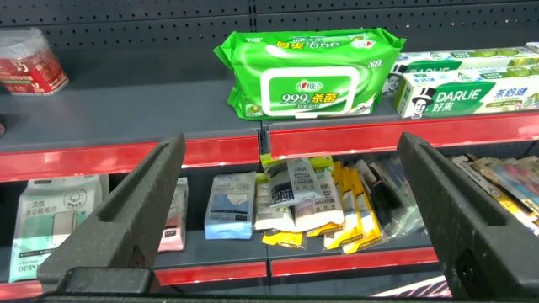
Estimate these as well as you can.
Input: I'm curious how wide the green wipes pack is. Use inches. Just the number.
Output: 3.8
Input: Sanity check: how long is the green wipes pack really (inches)? Just the number.
Output: 6.1
Input: How far from the camera would you say the green wipes pack is (inches)? Just the number.
Output: 10.7
